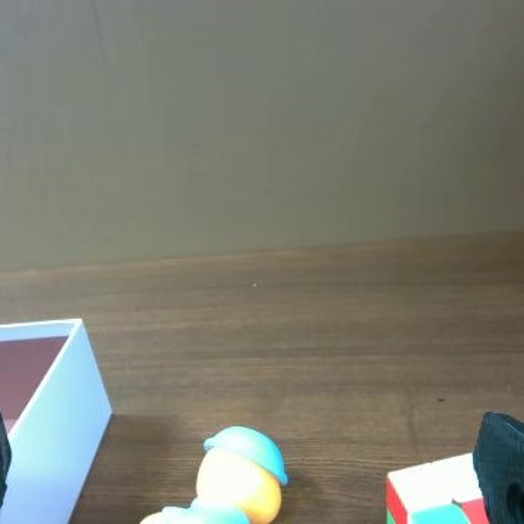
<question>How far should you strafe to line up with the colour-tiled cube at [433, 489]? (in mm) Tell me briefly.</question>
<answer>Should be 90 millimetres right.</answer>
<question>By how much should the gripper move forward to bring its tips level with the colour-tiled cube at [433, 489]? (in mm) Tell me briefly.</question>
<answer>90 millimetres.</answer>
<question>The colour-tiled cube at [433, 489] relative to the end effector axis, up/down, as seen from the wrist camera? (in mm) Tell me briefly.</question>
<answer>Moving 124 millimetres down aligns it.</answer>
